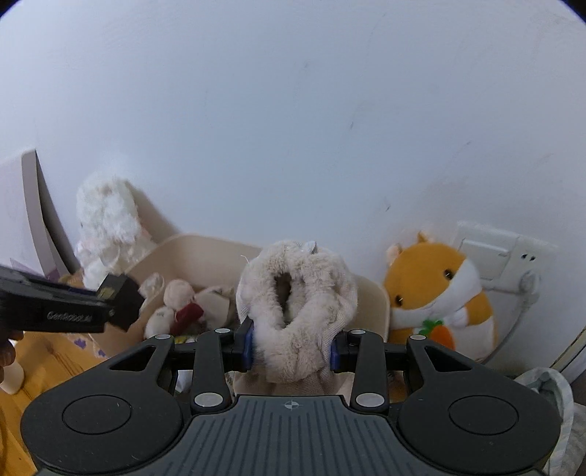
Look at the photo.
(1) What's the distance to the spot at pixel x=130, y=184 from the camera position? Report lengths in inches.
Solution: about 14.9 inches
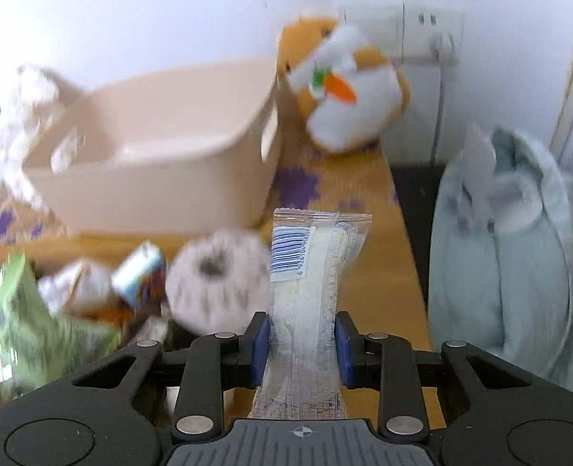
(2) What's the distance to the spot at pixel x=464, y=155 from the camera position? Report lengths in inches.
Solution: about 15.4 inches
